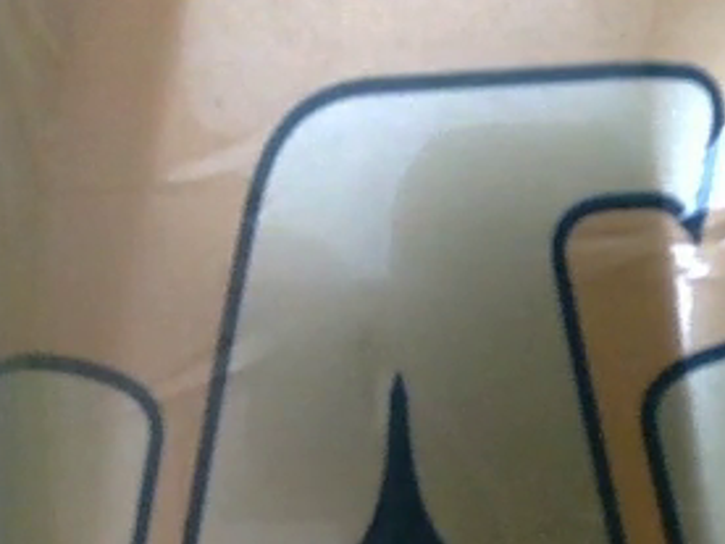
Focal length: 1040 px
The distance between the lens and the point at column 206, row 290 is 58 mm.
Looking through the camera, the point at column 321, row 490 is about 55 mm away.
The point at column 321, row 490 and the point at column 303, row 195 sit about 16 mm from each other.
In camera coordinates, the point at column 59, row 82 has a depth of 64 mm.
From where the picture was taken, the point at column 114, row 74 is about 62 mm away.
